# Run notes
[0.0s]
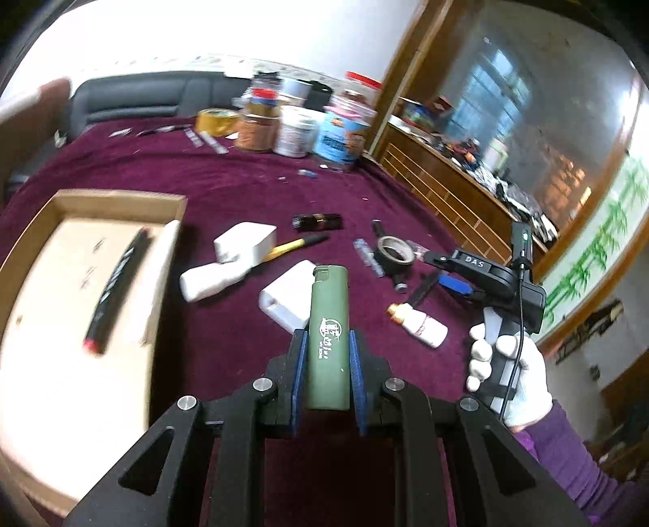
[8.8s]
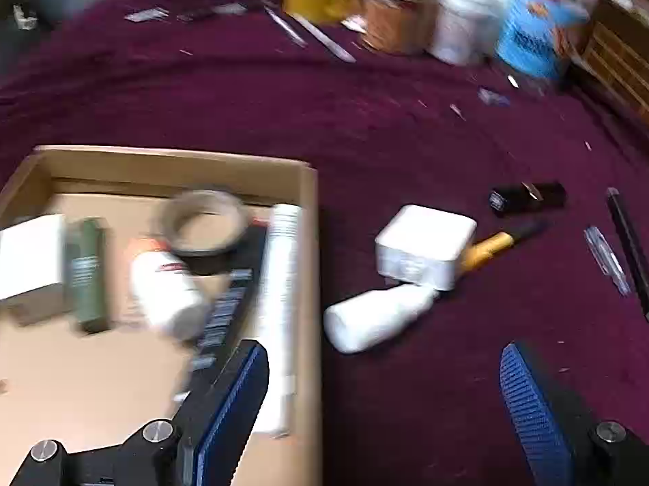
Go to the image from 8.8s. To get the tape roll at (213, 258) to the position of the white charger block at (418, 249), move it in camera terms 4in to the right, 0in up and 1in forward.
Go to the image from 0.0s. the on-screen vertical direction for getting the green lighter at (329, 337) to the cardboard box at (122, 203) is up
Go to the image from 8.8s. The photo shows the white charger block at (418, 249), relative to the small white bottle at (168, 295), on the right.
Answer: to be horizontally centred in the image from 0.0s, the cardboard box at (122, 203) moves right.
